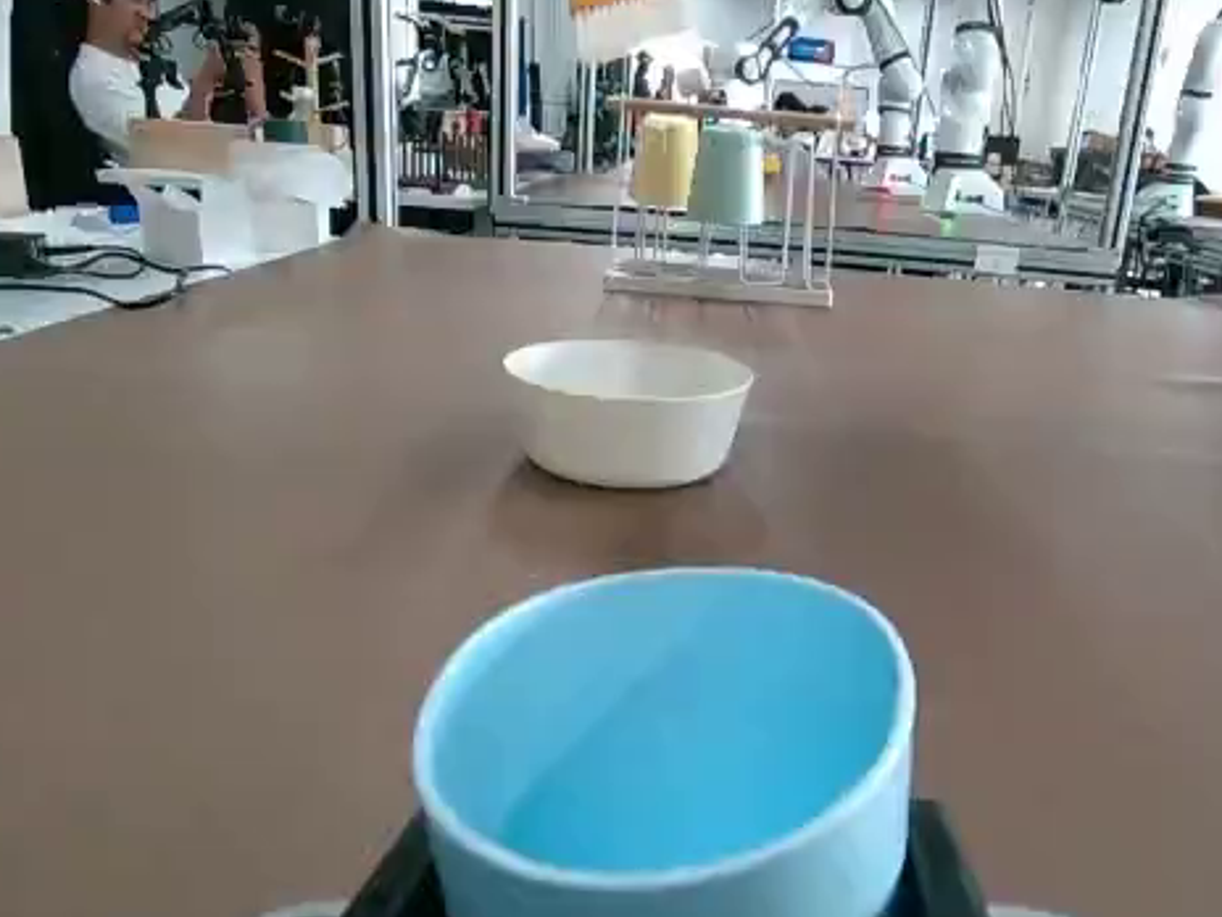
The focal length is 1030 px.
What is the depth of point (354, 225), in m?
1.297
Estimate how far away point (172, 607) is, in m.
0.328
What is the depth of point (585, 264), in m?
1.163
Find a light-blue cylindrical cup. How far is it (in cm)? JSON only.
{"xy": [662, 760], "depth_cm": 17.8}
